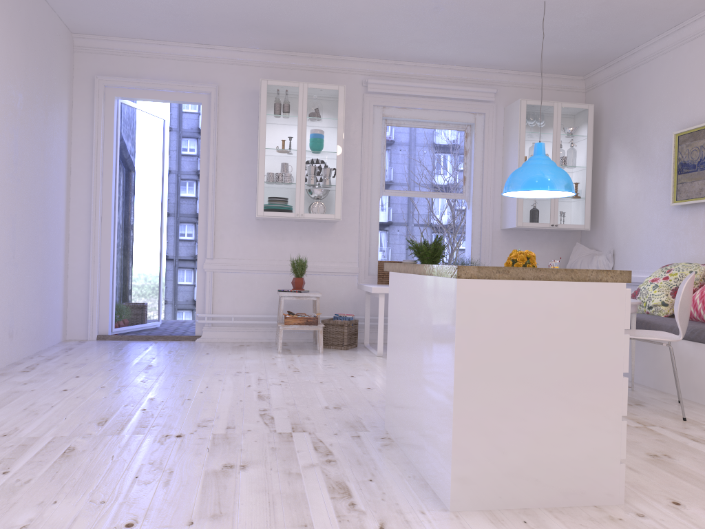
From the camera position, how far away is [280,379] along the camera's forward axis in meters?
4.27

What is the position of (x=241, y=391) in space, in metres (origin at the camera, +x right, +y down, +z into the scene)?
(-0.70, 0.80, 3.86)

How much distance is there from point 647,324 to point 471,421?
2843 millimetres

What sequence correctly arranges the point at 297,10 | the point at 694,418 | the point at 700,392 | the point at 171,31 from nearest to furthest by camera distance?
the point at 694,418, the point at 700,392, the point at 297,10, the point at 171,31

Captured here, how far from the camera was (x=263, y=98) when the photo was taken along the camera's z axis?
19.0 feet

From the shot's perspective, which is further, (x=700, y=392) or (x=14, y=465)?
(x=700, y=392)

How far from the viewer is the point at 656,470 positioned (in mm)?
2576

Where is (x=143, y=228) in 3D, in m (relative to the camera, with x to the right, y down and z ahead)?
(-2.28, -0.40, 6.67)

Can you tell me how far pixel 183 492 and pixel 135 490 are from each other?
0.57 ft

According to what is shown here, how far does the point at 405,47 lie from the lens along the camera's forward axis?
592 cm

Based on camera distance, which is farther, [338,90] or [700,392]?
[338,90]

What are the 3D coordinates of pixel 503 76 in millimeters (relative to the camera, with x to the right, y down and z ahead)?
(1628, -2021, 6577)

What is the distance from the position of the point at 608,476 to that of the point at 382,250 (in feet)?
25.3

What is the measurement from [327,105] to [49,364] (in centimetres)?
332

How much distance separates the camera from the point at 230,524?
1.94 m

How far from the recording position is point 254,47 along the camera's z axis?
607cm

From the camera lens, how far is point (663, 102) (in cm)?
547

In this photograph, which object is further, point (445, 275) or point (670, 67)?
point (670, 67)

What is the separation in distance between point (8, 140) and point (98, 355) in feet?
5.93

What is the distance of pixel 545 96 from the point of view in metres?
6.68

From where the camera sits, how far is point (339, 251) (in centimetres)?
633

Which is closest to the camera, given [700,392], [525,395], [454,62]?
[525,395]

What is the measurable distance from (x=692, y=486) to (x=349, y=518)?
1402mm
